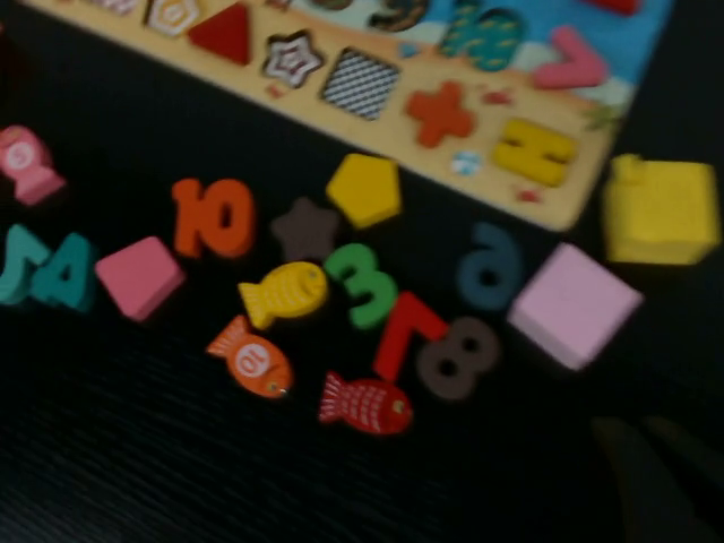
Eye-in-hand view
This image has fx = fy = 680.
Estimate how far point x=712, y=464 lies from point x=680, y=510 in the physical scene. around 0.6 inches
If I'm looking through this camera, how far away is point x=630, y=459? around 3.8 inches
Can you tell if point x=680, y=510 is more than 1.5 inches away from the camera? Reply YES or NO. YES
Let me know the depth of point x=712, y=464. around 3.7 inches
